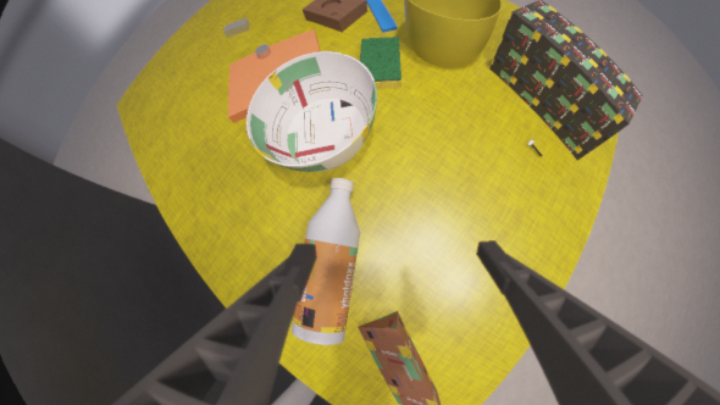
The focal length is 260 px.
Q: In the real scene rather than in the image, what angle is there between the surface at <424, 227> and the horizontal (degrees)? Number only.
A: 0
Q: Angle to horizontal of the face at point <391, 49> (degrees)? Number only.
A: 0
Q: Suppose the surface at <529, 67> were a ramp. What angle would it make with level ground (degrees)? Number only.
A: 90
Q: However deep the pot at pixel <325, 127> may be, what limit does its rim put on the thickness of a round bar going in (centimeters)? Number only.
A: 18.1
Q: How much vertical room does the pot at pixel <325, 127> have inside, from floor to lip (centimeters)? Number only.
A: 8.8
